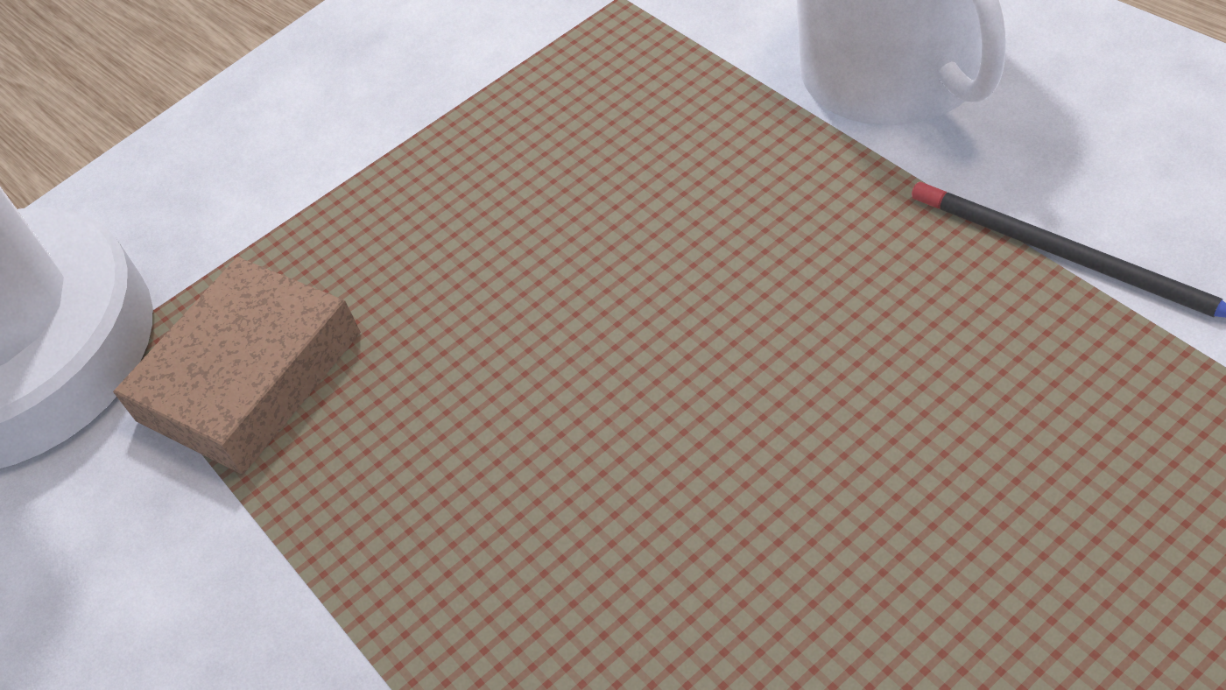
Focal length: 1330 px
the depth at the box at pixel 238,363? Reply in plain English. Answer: It's 0.571 m away.
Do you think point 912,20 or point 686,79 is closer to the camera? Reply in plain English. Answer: Point 912,20 sits closer.
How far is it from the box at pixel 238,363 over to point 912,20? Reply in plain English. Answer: Somewhere around 0.328 m.
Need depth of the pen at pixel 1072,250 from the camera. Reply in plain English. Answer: Depth: 0.559 m.
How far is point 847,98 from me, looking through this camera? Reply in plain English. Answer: Roughly 0.629 m from the viewpoint.
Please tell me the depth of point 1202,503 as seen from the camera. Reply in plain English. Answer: Point 1202,503 sits about 0.488 m away.
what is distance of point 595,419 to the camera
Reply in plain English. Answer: 0.554 m, roughly.
